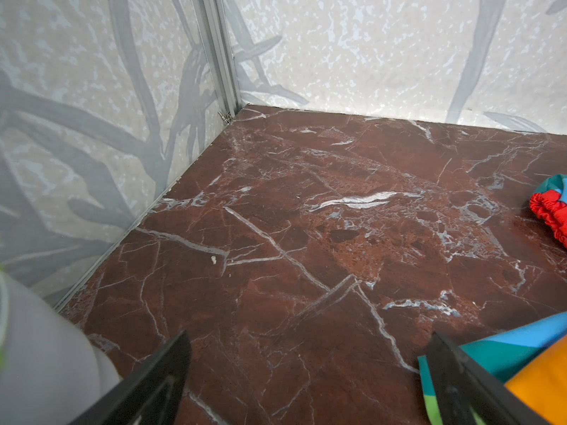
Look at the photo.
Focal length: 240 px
Prompt: What is the direct line distance between the spot at pixel column 363, row 97 and the spot at pixel column 324, row 204?
Options: 12.1 centimeters | 24.4 centimeters | 6.0 centimeters
Response: 24.4 centimeters

Prompt: i need the depth for the spot at pixel column 70, row 156
Options: 50.2 centimeters | 191.3 centimeters | 25.7 centimeters | 97.9 centimeters
Response: 25.7 centimeters

Prompt: How far does the spot at pixel column 378, row 196 lie from the point of view of this shot?
Options: 43.9 centimeters | 25.5 centimeters | 75.5 centimeters
Response: 25.5 centimeters

Prompt: Quick check: how far is the spot at pixel column 70, row 156 from the spot at pixel column 70, row 208?
Options: 8.8 centimeters | 4.9 centimeters | 27.9 centimeters | 15.7 centimeters
Response: 4.9 centimeters

Prompt: Check whether the distance from the camera to the spot at pixel column 363, row 97 is below 60 centimeters.
Options: No | Yes
Response: Yes

Prompt: Distance between the spot at pixel column 198, row 77 and the spot at pixel column 378, row 196 please
Options: 33.9 centimeters | 15.7 centimeters
Response: 33.9 centimeters

